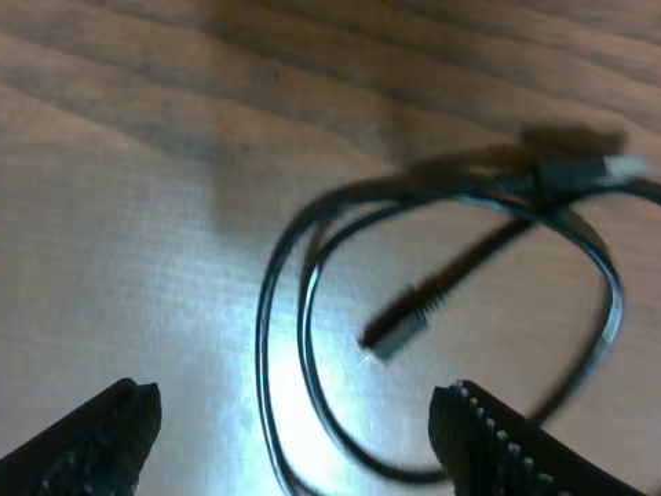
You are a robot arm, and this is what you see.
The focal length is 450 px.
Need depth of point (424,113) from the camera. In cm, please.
around 14.1 cm
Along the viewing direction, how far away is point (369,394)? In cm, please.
around 17.1 cm
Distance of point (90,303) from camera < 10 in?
yes
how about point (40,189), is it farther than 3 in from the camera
yes
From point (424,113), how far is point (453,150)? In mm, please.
around 15 mm
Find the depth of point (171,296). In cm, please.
around 15.3 cm
